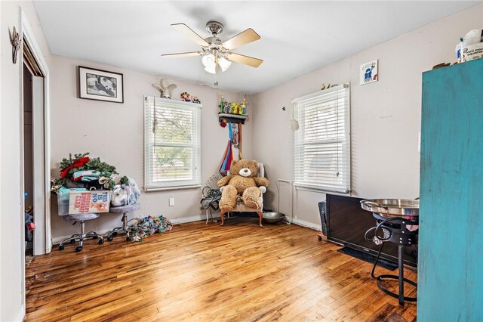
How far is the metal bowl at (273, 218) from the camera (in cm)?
393.6
